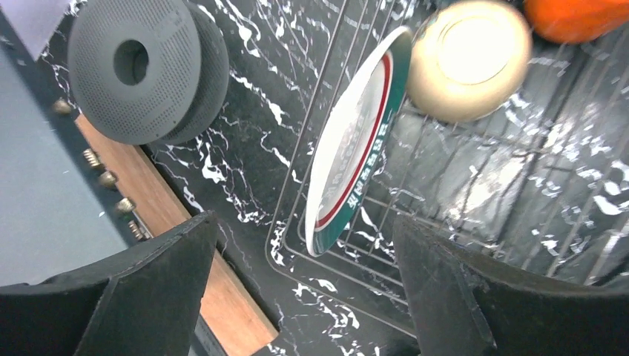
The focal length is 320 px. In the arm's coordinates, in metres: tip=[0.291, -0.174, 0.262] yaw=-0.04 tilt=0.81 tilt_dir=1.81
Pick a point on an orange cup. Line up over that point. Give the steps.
Orange cup: pixel (569, 21)
Where the gripper would land: (359, 177)
Offset right in the image: about 0.175 m
Offset up in the image: about 0.137 m
Image right, in the arm's axes = (cos(yaw), sin(yaw)) = (cos(-0.04), sin(-0.04)) = (0.999, -0.040)
Image up, in the arm's axes = (-sin(yaw), cos(yaw)) = (0.040, 0.999)
Move = offset right * image right + offset up * image up = 0.175 * (0.999, -0.040) + 0.137 * (0.040, 0.999) = (0.180, 0.130) m
New position = tip + move = (0.291, -0.174) + (0.180, 0.130) = (0.471, -0.044) m
Length of the move = sqrt(0.180^2 + 0.130^2) = 0.222 m
Lined up before moving (within 0.02 m)? 0.222 >= 0.02, so no
